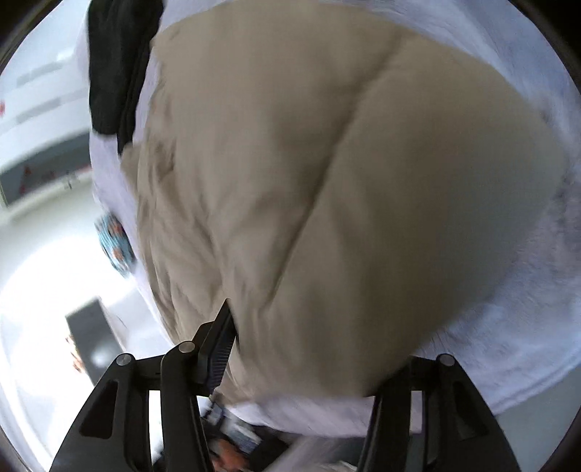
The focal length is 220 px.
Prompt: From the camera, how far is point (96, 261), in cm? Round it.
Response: 145 centimetres

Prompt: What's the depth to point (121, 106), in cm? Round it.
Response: 30 centimetres

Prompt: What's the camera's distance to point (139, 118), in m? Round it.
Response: 0.33 metres

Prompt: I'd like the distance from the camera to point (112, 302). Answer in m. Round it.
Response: 1.35 metres

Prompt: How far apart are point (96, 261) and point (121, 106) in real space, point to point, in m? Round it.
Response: 1.79 metres

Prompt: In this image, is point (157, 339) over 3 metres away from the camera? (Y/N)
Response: N

